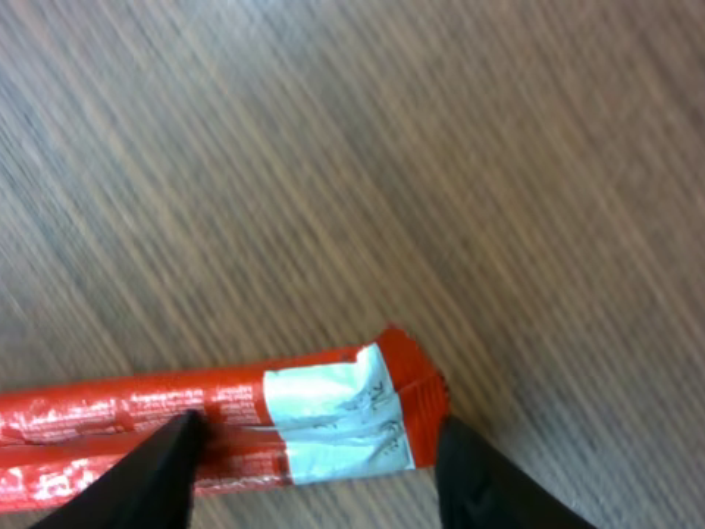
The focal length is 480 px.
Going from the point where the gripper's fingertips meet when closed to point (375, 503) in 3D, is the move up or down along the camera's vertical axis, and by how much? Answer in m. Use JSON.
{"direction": "down", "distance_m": 0.017}

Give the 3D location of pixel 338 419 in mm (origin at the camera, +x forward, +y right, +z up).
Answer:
(92, -3, -30)

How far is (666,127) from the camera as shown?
8.7cm

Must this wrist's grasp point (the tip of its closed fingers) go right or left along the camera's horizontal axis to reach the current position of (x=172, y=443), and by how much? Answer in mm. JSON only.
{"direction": "left", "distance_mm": 23}

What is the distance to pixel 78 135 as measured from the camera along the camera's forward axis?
0.320ft

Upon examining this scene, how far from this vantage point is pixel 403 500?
103mm

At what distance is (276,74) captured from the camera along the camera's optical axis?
0.092 m

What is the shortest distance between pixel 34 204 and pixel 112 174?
21mm

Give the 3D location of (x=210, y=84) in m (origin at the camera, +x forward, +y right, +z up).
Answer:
(0.093, -0.028, 0.036)

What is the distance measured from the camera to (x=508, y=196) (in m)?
0.091

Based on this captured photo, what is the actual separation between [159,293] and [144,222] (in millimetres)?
16

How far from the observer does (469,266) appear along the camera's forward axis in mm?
94

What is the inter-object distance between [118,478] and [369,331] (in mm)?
52

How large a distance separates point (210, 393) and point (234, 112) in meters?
0.057

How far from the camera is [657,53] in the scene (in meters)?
0.085

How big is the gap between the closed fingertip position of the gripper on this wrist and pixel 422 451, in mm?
21

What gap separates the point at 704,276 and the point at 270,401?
8.3 centimetres

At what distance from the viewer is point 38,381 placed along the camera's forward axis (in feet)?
0.355

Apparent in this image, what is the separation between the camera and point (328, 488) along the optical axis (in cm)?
10.4

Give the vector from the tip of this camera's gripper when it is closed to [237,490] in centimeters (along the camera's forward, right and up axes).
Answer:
(0.6, -1.7, -1.4)

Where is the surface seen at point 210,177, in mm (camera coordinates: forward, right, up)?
(96, -29, 18)

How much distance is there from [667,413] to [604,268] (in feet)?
0.102
